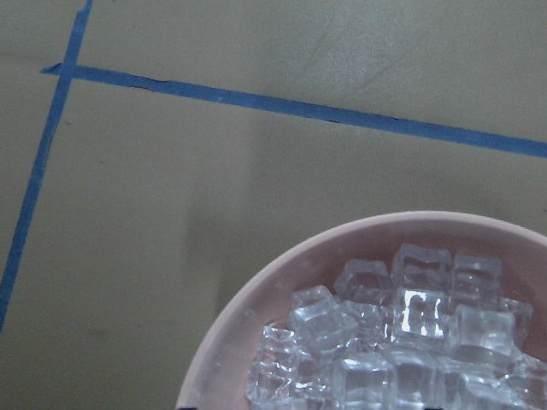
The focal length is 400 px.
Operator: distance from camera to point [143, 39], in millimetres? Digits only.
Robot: 281
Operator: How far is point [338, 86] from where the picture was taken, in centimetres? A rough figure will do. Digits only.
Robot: 27
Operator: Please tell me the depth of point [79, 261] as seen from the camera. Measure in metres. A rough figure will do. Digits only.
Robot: 0.27
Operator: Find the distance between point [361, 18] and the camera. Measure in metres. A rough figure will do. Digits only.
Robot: 0.27
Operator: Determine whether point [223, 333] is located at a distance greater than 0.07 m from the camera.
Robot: Yep.
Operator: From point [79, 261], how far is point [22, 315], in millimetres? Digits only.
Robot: 52
